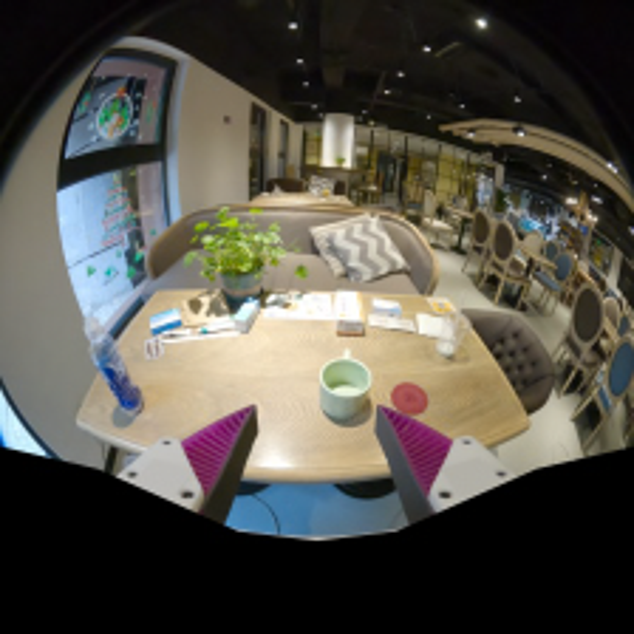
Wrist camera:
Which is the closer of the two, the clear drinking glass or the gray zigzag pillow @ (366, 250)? the clear drinking glass
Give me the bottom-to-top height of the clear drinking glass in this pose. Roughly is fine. about 0.11 m
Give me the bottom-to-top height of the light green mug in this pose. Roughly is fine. about 0.08 m
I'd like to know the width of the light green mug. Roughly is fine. about 0.12 m
